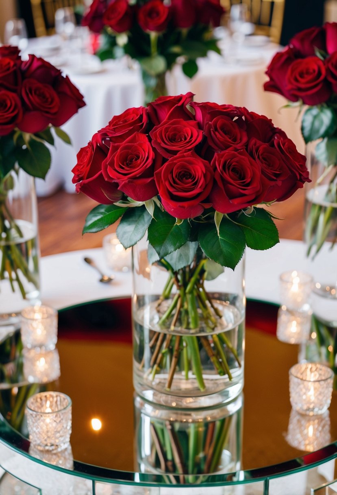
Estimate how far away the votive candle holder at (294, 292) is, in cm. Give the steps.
Edge pixels: (295, 270), (295, 310)
True span ~ 7.0 cm
Span in pixels = 310 - 270 = 40 px
Focal length ~ 1240 px
Distance from the camera = focal length * true span / span in pixels = 1240 * 7.0 / 40 = 217.0 cm
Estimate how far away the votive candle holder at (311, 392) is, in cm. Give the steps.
Edge pixels: (311, 362), (311, 415)
True span ~ 8.1 cm
Span in pixels = 415 - 362 = 53 px
Distance from the camera = focal length * true span / span in pixels = 1240 * 8.1 / 53 = 189.5 cm
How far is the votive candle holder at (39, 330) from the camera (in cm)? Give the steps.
Edge pixels: (40, 304), (40, 347)
True span ~ 7.2 cm
Span in pixels = 347 - 304 = 43 px
Distance from the camera = focal length * true span / span in pixels = 1240 * 7.2 / 43 = 207.6 cm
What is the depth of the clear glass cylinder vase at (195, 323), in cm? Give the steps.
Edge pixels: (195, 254), (194, 407)
True span ~ 23.0 cm
Span in pixels = sqrt((195 - 194)**2 + (407 - 254)**2) = 153 px
Distance from the camera = focal length * true span / span in pixels = 1240 * 23.0 / 153 = 186.4 cm
